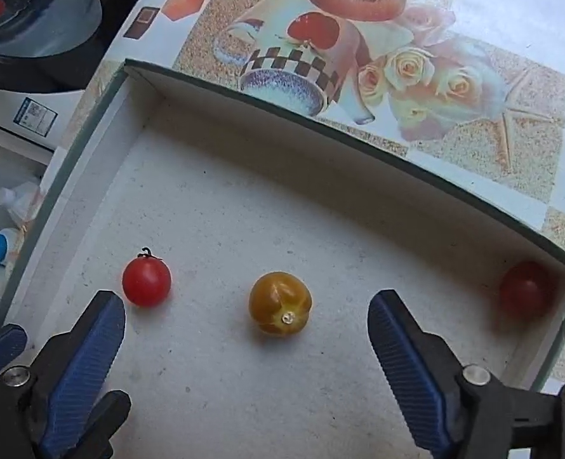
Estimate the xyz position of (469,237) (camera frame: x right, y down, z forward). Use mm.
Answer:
(70, 4, 134)

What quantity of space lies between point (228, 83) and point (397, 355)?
0.148m

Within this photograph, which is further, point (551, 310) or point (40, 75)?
point (40, 75)

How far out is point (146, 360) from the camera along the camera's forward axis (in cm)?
16.5

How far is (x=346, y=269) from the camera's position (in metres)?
0.150

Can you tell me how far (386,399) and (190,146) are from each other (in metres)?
0.141

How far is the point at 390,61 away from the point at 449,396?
142 millimetres

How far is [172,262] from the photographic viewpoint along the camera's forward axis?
17.1 centimetres

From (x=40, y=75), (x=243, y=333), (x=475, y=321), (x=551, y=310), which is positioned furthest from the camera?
(x=40, y=75)

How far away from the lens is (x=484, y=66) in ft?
0.484

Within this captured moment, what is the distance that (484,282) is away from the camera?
0.444 feet

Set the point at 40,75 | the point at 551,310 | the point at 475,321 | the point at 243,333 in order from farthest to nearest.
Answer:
the point at 40,75 > the point at 243,333 > the point at 475,321 > the point at 551,310

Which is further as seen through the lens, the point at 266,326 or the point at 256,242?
the point at 256,242

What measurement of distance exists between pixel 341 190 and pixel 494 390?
0.101 meters

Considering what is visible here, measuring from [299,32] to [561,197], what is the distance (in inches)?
5.68

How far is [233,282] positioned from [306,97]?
0.088 meters

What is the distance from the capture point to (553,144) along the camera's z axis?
13.5 centimetres

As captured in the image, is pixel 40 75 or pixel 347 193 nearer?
pixel 347 193

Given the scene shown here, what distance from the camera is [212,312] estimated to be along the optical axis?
161mm

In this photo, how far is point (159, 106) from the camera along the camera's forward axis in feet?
0.614

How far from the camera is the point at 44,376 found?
0.070 metres

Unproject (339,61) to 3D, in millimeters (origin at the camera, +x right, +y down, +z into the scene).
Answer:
(28, -77, 167)

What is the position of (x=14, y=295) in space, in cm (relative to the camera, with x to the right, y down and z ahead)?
(-13.5, 3.7, 16.3)
